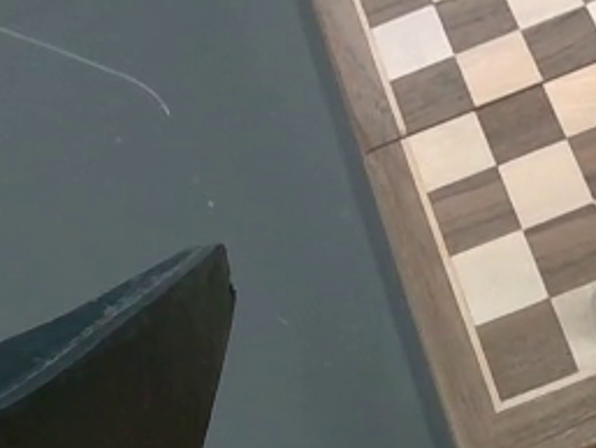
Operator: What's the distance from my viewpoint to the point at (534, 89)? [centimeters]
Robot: 36.8
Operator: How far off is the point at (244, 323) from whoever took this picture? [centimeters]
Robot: 40.5
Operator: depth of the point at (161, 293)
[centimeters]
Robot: 12.7
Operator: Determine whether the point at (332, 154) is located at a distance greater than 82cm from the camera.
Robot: No.
